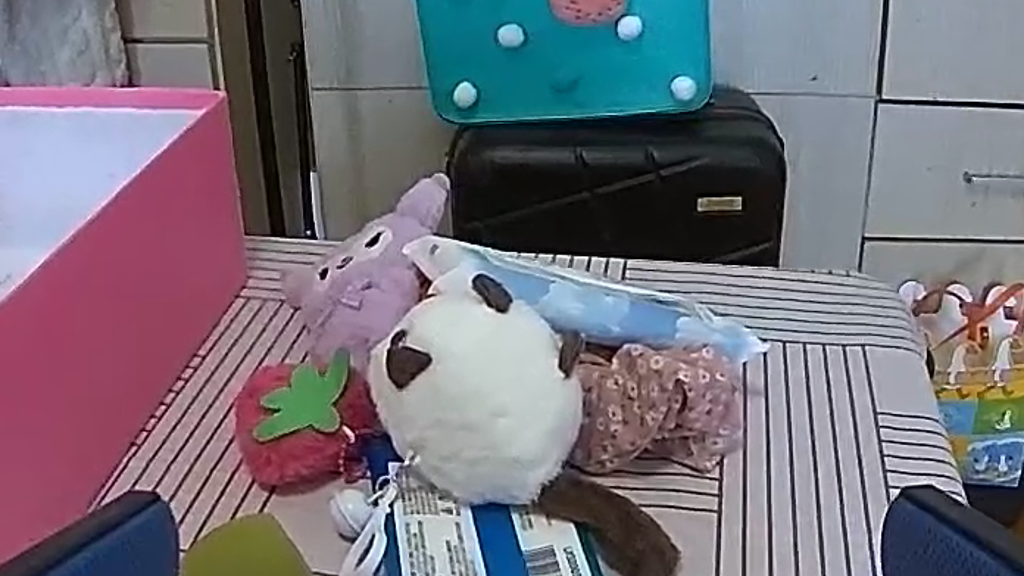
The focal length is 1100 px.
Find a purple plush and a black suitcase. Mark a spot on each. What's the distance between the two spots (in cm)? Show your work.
Purple plush: pixel (378, 262), depth: about 52.3 cm
Black suitcase: pixel (621, 181), depth: about 110.9 cm
Gap across the image: about 18.5 cm
Depth gap = 110.9 - 52.3 = 58.6 cm
Distance = sqrt(gap across the image^2 + depth gap^2) = sqrt(18.5^2 + 58.6^2) = 61.5 cm
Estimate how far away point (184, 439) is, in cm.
46.6
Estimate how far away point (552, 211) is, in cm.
112.7
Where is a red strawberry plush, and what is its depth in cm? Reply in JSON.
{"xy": [294, 417], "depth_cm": 42.9}
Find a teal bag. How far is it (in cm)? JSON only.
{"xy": [562, 11], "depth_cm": 106.3}
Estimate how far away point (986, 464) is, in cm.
132.9
